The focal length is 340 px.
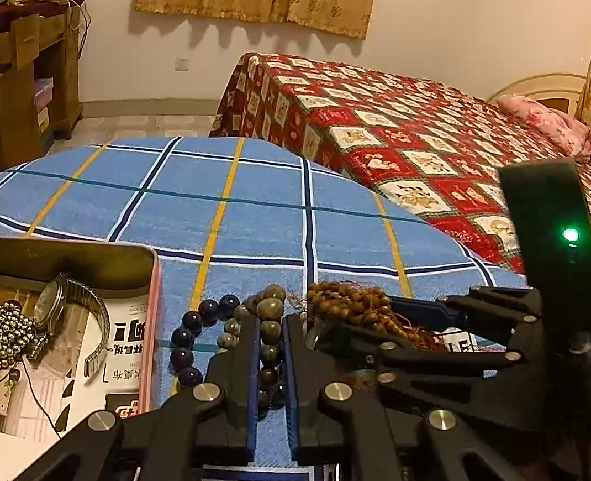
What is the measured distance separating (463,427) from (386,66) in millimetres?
2604

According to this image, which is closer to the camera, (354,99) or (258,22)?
(354,99)

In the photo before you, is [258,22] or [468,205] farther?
[258,22]

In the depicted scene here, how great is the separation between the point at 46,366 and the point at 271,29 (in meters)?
2.210

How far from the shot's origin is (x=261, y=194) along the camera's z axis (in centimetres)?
32.4

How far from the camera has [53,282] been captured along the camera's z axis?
17.2 cm

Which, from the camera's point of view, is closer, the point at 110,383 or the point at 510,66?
the point at 110,383

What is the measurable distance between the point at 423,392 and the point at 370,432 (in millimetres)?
62

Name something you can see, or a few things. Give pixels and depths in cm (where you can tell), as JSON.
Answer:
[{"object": "red quilt", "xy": [457, 166], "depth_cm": 54.5}, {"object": "grey-green stone bead bracelet", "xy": [267, 320]}, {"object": "wristwatch", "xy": [58, 302], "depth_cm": 16.2}]

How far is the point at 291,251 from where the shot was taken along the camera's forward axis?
0.271 metres

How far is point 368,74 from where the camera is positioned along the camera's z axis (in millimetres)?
1226

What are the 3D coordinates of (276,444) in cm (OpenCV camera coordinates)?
(-0.8, 10.7, 15.6)

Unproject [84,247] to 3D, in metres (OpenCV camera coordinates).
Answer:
(-0.126, 0.004, 0.177)

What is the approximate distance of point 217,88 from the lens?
2.024 m

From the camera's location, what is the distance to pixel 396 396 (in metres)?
0.116

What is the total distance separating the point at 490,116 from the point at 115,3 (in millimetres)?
2087

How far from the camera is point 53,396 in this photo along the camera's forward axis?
137 millimetres

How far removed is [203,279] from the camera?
0.233 metres
